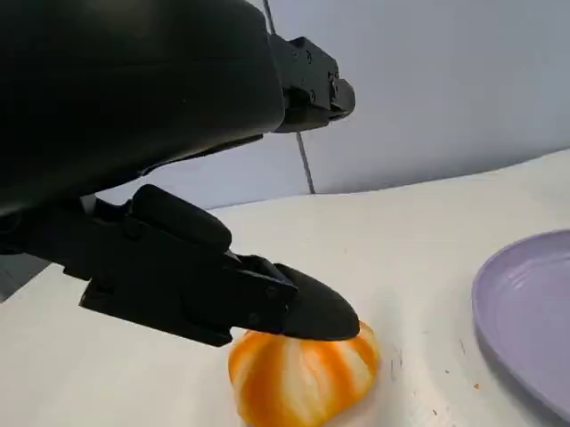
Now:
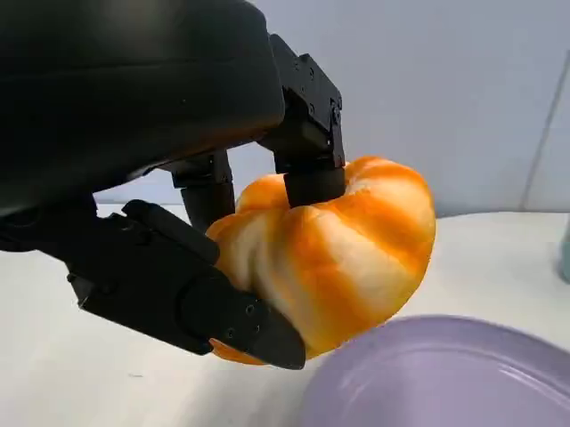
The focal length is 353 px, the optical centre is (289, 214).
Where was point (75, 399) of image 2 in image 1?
hidden
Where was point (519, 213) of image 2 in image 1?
out of view
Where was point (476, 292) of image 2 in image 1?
out of view
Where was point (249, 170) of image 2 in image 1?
[336, 158]
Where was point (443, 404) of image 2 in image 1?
out of view
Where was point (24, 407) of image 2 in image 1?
hidden
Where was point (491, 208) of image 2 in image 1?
out of view
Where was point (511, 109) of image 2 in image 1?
out of view
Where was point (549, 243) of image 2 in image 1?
out of view
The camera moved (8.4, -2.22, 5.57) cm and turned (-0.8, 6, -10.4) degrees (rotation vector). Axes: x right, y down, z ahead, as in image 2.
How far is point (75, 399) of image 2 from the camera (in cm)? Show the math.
In image 1: hidden, so can't triangulate
Depth by eye ≈ 23.9 cm
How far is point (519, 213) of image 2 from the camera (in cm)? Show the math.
In image 1: out of view, so can't triangulate
Depth by eye ≈ 46.0 cm
